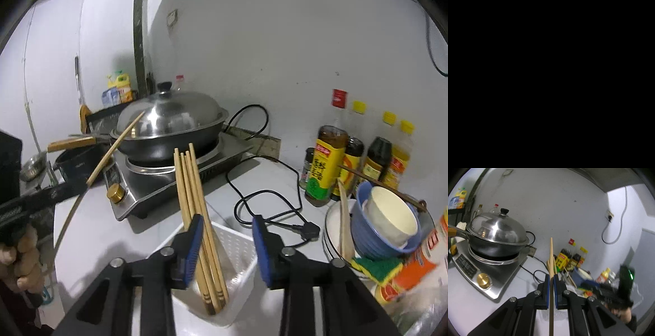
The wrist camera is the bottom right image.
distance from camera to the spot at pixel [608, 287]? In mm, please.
194 millimetres.
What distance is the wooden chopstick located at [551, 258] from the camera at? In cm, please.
Roughly 16.0 centimetres.
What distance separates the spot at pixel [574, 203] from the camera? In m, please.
It's about 0.478 metres away.
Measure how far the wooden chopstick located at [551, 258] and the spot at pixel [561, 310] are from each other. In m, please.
I get 0.140 metres.
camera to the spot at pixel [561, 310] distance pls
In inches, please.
Somewhere near 6.6 inches.
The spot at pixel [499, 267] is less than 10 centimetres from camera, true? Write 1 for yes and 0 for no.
0
